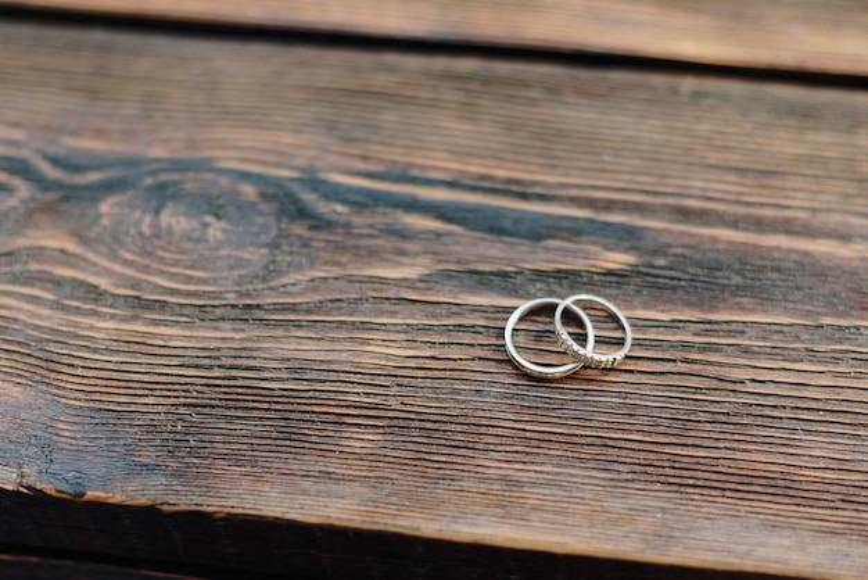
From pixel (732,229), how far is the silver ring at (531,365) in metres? 0.072
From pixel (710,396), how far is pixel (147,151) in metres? 0.171
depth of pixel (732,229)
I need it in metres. 0.335
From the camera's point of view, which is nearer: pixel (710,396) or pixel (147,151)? pixel (710,396)
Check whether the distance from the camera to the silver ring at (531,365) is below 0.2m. no
